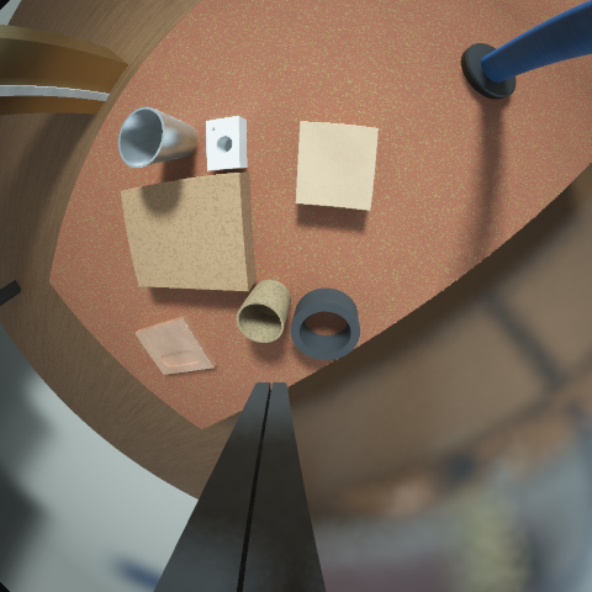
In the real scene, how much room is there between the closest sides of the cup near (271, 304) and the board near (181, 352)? roughly 5.6 in
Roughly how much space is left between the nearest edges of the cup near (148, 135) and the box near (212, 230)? roughly 1.2 in
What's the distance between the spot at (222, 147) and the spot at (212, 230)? roughly 4.6 in
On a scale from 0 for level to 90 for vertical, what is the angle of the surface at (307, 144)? roughly 0°
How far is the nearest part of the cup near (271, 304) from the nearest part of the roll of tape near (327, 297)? roughly 0.4 in
